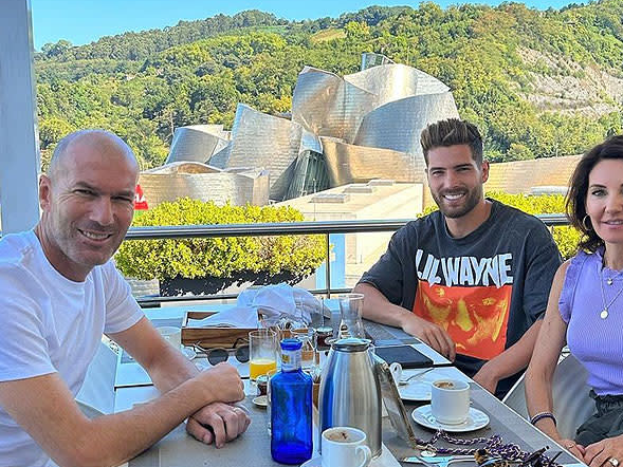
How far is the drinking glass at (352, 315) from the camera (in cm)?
195.0
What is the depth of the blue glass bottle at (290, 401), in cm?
140.7
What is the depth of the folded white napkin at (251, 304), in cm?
232.2
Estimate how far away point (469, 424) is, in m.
1.582
